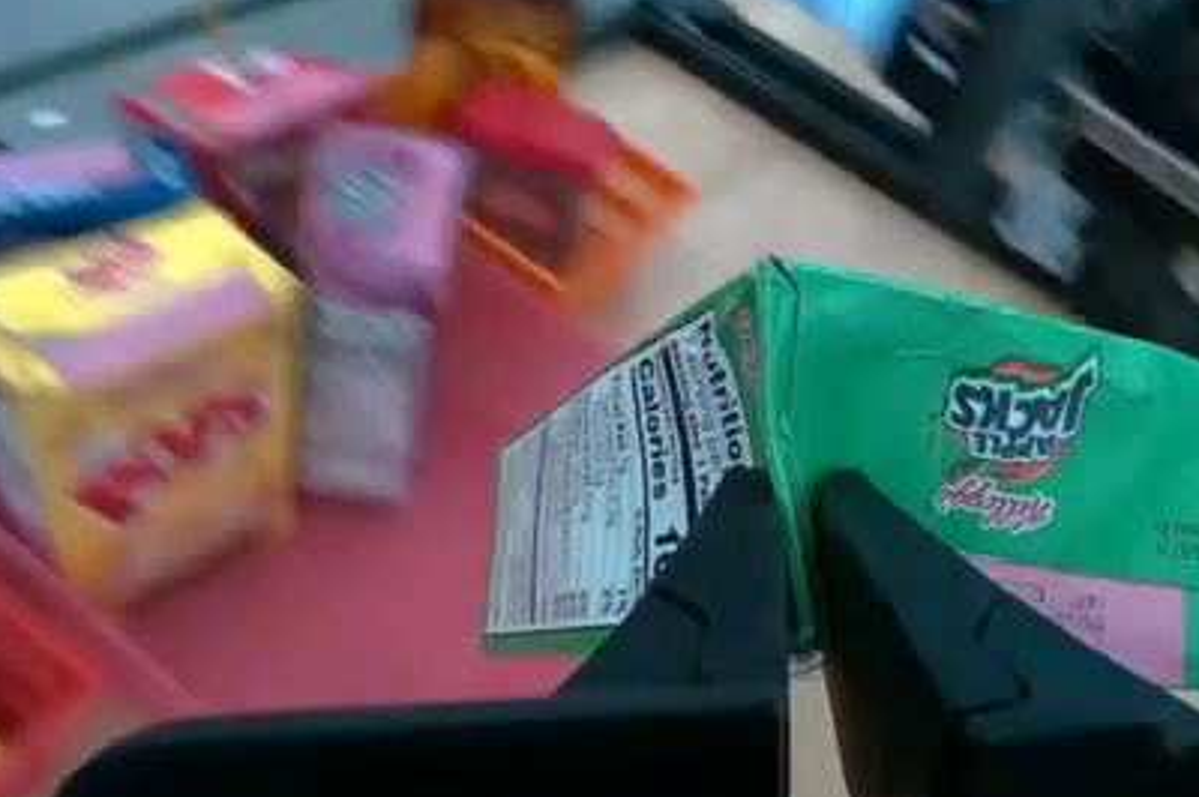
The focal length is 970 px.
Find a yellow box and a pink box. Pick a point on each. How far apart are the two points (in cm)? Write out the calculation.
Yellow box: pixel (124, 328), depth ≈ 24.0 cm
Pink box: pixel (385, 187), depth ≈ 30.5 cm
Difference across the image ≈ 6.3 cm
Depth difference = 30.5 − 24.0 = 6.5 cm
Total distance = √(difference across the image² + depth difference²) = √(6.3² + 6.5²) = 9.1 cm
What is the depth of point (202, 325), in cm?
25.1
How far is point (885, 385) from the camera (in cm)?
10.7
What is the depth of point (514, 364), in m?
0.417
